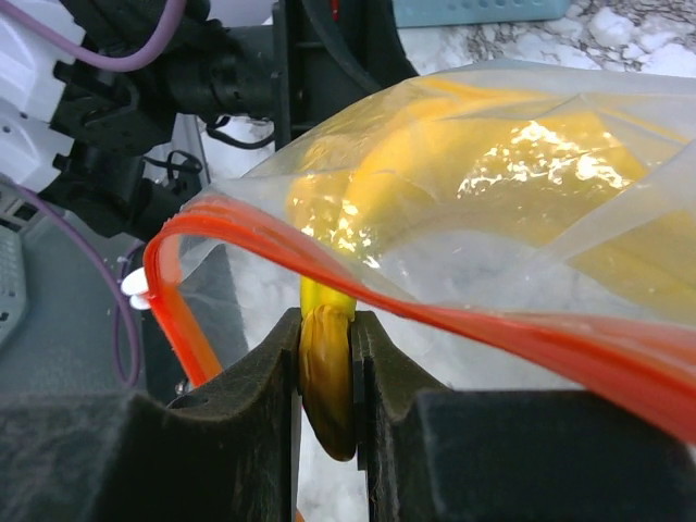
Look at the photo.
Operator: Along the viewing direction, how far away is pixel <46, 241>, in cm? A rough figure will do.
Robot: approx. 70 cm
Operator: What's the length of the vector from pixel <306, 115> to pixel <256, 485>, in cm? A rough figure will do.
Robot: approx. 20 cm
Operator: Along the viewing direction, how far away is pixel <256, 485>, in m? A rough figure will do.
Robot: approx. 0.06 m
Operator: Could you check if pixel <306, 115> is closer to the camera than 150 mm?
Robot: no
